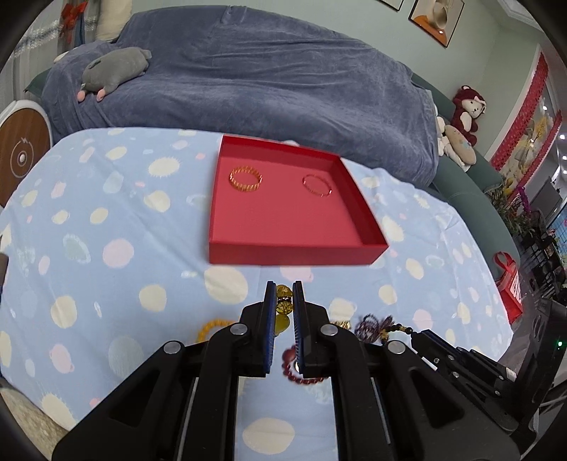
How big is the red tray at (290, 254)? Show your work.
Actual span ≈ 25.2 cm
Edge pixels: (211, 199), (368, 204)
Span in the image = sqrt((368 - 211)^2 + (204 - 199)^2) = 157 px
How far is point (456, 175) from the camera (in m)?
1.088
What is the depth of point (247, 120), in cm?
79.1
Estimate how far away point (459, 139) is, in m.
1.300
